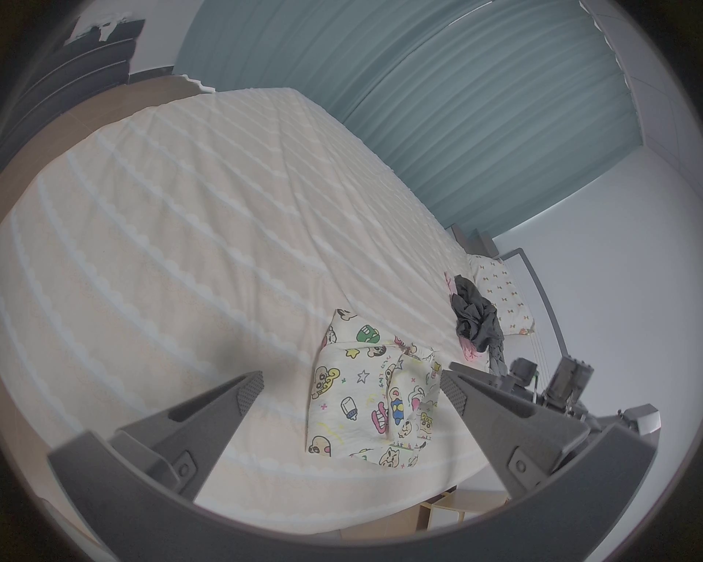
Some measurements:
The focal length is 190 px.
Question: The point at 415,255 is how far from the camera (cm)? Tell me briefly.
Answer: In this image, the depth of the point at 415,255 is roughly 68.8 cm.

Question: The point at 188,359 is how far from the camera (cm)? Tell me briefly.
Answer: In this image, the depth of the point at 188,359 is roughly 16.5 cm.

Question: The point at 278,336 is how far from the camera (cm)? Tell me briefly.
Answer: In this image, the depth of the point at 278,336 is roughly 25.3 cm.

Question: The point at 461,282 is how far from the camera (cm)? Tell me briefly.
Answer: In this image, the depth of the point at 461,282 is roughly 88.0 cm.

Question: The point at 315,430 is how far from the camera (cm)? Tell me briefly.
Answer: In this image, the depth of the point at 315,430 is roughly 20.4 cm.

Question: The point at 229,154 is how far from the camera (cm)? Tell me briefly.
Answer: In this image, the depth of the point at 229,154 is roughly 31.3 cm.

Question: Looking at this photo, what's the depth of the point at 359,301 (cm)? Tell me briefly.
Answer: The point at 359,301 sits 39.1 cm from the camera.

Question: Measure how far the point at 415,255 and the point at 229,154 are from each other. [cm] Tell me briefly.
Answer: Measured in 3D, the distance from the point at 415,255 to the point at 229,154 is 64.8 cm.

